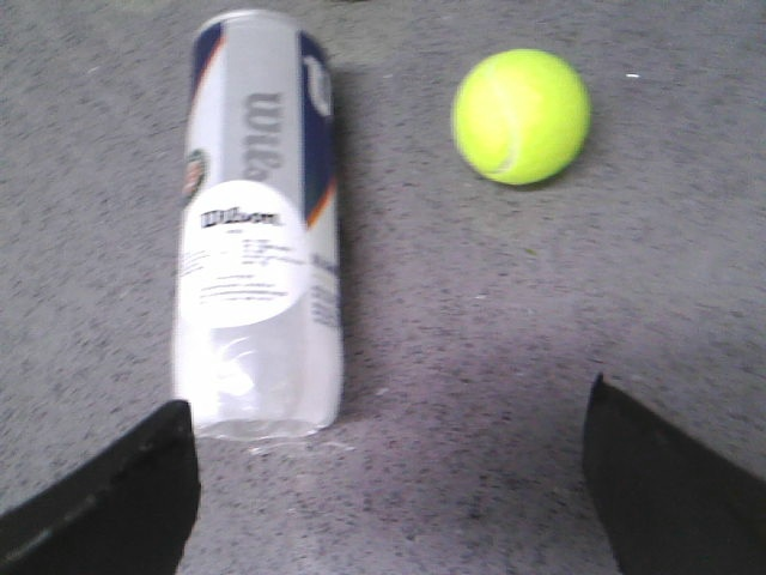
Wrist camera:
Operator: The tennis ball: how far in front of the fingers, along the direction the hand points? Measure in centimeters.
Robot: 19
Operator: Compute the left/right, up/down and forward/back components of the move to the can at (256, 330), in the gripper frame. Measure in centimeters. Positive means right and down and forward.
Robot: -5, 4, 12
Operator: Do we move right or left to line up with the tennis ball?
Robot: right
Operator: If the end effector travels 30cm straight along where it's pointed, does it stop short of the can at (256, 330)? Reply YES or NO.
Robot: NO.
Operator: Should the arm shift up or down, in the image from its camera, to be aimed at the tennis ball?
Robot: up
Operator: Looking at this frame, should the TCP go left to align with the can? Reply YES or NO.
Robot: YES.
